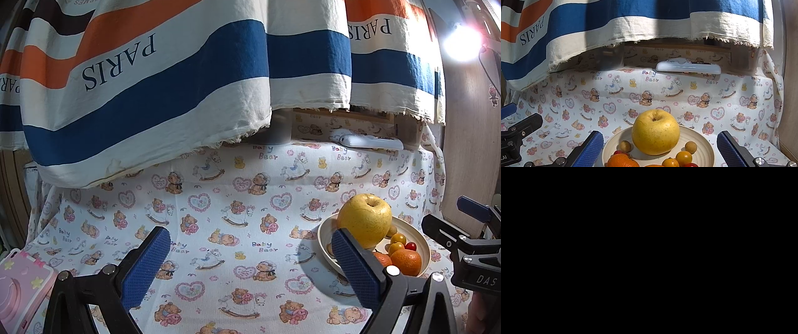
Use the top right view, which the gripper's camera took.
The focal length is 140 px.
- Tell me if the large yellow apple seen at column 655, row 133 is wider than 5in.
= No.
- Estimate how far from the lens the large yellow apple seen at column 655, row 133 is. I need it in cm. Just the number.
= 20.8
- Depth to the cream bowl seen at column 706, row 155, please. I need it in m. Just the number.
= 0.219
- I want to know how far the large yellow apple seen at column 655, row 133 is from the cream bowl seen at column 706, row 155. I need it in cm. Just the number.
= 10.6
